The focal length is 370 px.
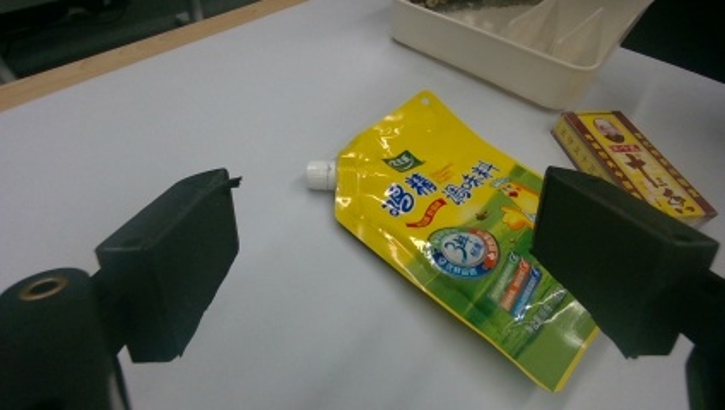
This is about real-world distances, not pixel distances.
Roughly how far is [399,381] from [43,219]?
238mm

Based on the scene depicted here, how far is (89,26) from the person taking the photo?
5.480ft

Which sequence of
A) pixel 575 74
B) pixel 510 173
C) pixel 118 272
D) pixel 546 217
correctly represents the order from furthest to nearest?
pixel 575 74 → pixel 510 173 → pixel 546 217 → pixel 118 272

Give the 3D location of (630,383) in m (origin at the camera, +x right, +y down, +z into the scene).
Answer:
(0.145, 0.097, 0.200)

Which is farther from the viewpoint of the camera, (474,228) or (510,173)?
(510,173)

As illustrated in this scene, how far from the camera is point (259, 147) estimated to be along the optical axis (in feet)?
0.963

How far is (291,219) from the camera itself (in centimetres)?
25.0

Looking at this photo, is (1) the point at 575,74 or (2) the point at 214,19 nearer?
(1) the point at 575,74

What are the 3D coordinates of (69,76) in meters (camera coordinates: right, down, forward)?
(-0.285, -0.126, 0.358)

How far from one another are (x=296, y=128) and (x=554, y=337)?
23.7 cm

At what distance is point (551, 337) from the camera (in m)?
0.189

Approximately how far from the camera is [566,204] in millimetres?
85

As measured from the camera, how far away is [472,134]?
0.313 meters

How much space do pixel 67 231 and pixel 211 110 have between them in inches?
5.65

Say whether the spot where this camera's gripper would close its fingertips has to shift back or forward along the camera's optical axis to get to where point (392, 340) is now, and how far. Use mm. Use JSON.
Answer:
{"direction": "forward", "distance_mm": 95}

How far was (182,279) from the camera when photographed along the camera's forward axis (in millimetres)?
72

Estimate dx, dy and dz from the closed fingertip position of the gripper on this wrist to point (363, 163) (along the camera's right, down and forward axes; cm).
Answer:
(-0.4, -2.6, 16.1)

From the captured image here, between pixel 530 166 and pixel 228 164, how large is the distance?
0.799 ft

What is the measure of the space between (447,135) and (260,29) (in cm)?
25.9

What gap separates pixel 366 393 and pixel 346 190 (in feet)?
0.412

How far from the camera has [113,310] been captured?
0.064 meters

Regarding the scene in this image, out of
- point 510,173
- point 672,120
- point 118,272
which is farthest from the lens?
point 672,120

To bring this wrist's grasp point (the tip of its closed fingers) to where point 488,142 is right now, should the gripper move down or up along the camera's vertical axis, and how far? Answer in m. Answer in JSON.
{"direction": "up", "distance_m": 0.050}

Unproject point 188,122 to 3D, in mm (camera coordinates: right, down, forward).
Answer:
(-143, -69, 306)

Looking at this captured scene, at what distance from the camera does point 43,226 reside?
228 mm

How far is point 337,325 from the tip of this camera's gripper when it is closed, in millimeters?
122

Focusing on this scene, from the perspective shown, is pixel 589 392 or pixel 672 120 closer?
pixel 589 392
